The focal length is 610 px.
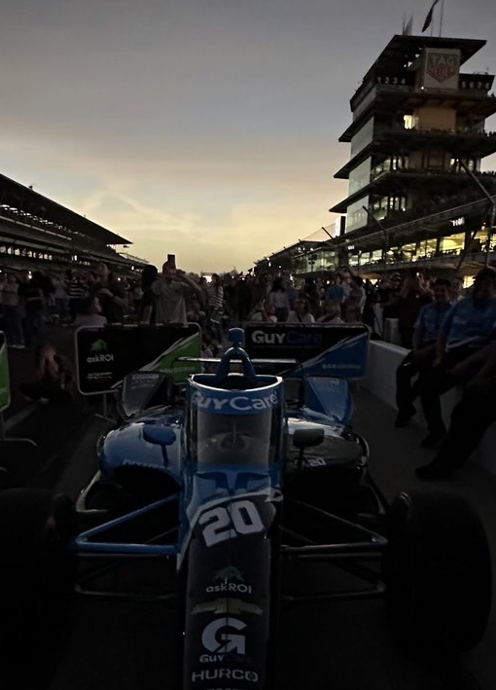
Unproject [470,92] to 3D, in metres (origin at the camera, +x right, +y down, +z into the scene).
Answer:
(23.51, -26.36, 68.78)

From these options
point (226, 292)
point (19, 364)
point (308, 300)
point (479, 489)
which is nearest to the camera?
point (479, 489)

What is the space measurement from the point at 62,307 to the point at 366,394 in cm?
1651

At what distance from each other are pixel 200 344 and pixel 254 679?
21.9ft

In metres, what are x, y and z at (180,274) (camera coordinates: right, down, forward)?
(-1.03, -1.05, 9.46)

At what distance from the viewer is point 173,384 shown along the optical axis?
4.95 m

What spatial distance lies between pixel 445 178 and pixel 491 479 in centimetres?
6556

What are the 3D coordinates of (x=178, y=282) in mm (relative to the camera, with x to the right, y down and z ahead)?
(-1050, -922, 9368)

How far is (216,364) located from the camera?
4.77 metres

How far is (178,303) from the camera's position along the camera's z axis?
9.39m

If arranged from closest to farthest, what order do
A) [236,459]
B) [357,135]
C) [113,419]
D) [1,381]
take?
[236,459] → [1,381] → [113,419] → [357,135]

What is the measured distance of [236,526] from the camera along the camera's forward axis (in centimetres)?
210

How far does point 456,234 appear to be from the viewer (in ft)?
154

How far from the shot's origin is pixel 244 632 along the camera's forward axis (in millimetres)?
1813

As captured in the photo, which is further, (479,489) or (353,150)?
(353,150)

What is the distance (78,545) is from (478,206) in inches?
1360

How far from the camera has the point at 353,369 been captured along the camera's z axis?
6.25m

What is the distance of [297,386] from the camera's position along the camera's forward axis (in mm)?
5753

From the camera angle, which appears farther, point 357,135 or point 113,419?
point 357,135

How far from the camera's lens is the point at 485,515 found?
14.6ft

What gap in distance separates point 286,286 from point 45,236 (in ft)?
208

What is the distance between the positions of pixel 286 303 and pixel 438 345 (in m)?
8.39

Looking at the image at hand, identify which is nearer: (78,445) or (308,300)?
(78,445)
